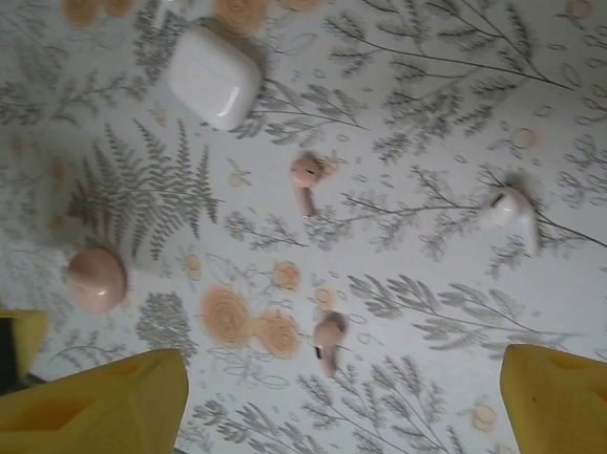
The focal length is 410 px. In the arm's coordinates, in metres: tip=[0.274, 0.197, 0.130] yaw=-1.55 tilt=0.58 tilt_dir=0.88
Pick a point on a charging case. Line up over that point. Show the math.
Charging case: pixel (213, 73)
Spot straight below the gripper: (450, 265)
Error right in the image ≈ -0.122 m
Error up in the image ≈ 0.102 m
Image right, in the arm's axes = (cos(yaw), sin(yaw)) = (cos(-1.55), sin(-1.55)) = (0.021, -1.000)
Image up, in the arm's axes = (-sin(yaw), cos(yaw)) = (1.000, 0.021)
Move = error right * image right + error up * image up = -0.122 * (0.021, -1.000) + 0.102 * (1.000, 0.021) = (0.099, 0.124) m
Target = tip + move = (0.274, 0.197) + (0.099, 0.124) = (0.373, 0.321) m
Length of the move = sqrt(0.099^2 + 0.124^2) = 0.159 m
Lined up already (within 0.02 m)? 0.159 >= 0.02, so no
